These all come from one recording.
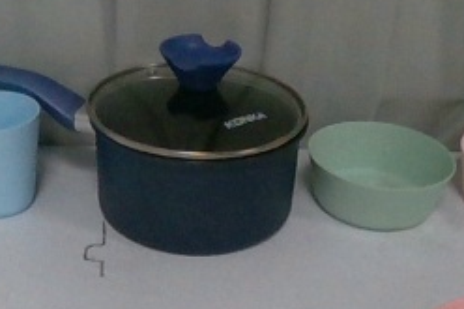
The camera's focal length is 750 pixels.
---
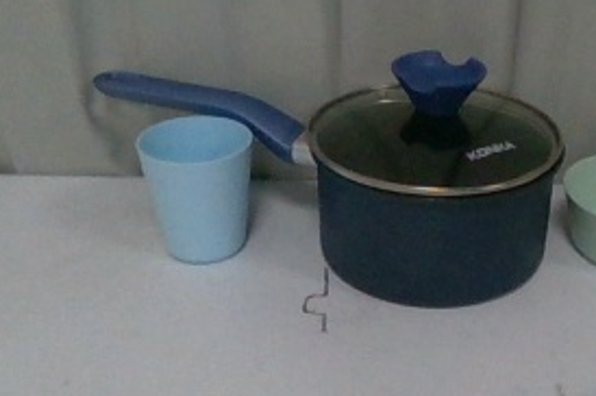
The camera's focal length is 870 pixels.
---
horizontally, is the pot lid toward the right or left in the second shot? Right.
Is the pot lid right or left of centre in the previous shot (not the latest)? Left.
